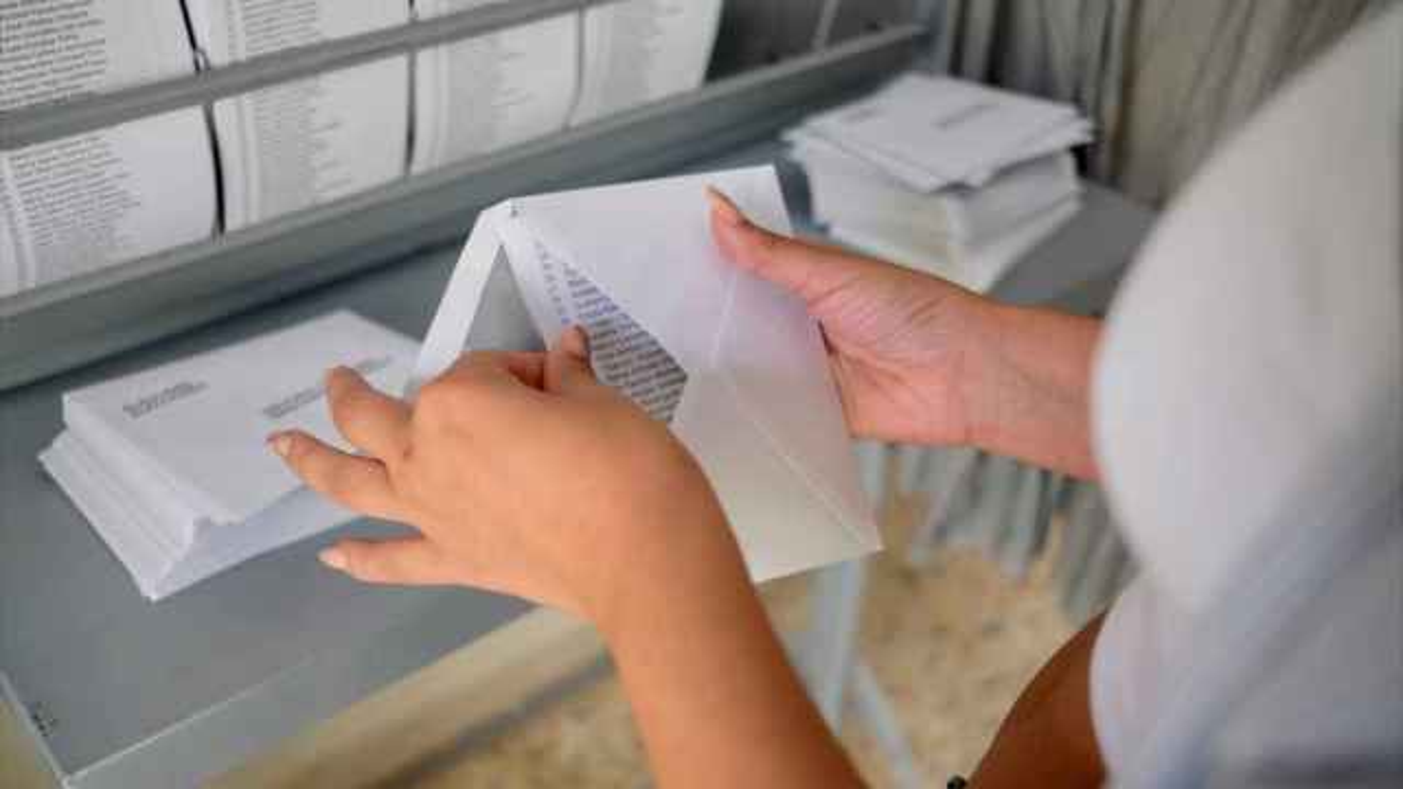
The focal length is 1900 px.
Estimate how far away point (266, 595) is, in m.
0.858
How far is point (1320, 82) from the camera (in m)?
0.558
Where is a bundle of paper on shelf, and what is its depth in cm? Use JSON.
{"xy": [211, 448], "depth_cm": 88.9}
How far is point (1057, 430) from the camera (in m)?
0.862
